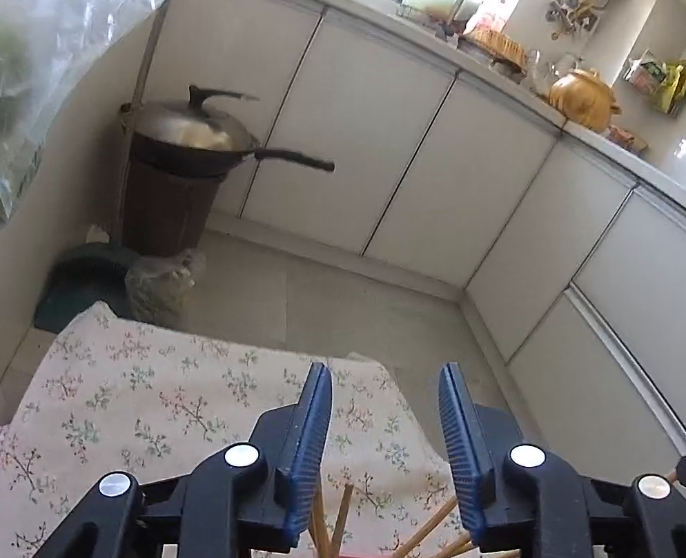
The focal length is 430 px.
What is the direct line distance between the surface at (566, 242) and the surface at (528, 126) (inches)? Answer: approx. 14.9 inches
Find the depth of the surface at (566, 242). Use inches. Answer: approx. 41.3 inches
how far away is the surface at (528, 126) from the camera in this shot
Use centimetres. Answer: approx. 113.9 centimetres
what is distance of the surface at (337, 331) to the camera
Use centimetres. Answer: approx. 115.3 centimetres
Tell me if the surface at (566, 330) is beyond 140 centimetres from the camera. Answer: no
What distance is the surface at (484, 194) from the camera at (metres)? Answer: approx. 1.261 metres
